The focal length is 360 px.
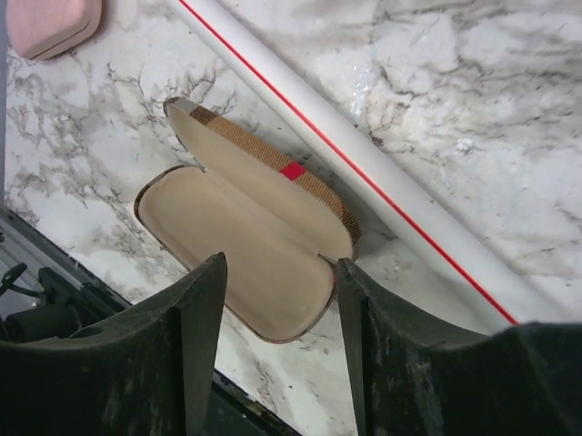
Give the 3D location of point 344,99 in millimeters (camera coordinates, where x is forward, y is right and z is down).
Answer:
(209, 30, -71)

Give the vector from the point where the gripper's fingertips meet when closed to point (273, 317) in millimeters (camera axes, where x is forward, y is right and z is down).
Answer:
(55, -6, 36)

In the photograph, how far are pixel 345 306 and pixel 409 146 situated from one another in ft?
0.346

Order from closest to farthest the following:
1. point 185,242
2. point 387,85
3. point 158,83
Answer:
1. point 387,85
2. point 185,242
3. point 158,83

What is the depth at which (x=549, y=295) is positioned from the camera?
16.2 centimetres

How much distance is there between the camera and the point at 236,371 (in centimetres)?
28.0

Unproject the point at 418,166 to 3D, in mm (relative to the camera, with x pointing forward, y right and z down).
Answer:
(189, 66, -29)

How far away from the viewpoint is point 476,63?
0.169 metres

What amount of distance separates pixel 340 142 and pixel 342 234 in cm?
4.7

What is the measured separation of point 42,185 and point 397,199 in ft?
1.499

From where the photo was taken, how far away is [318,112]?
19.1 centimetres

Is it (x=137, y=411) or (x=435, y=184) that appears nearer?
(x=137, y=411)

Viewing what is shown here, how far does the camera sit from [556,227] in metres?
0.158

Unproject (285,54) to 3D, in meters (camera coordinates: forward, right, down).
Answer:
(0.228, -0.005, -0.107)

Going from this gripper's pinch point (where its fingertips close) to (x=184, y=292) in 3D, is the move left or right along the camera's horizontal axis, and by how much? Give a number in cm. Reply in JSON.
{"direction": "left", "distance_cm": 2.6}

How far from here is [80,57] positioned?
0.365 metres

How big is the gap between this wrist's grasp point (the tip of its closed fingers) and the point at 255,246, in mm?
94

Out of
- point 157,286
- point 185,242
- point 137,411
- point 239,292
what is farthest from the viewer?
point 157,286

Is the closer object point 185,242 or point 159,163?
point 185,242

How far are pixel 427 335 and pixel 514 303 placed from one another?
4.01 inches

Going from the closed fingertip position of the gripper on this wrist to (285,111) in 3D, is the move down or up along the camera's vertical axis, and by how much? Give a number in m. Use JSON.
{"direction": "up", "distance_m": 0.081}

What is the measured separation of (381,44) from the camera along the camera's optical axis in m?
0.194

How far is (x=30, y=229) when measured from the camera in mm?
477

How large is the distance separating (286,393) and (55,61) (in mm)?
425

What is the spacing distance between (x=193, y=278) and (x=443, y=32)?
0.167 m

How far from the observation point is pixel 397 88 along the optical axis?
0.627 feet
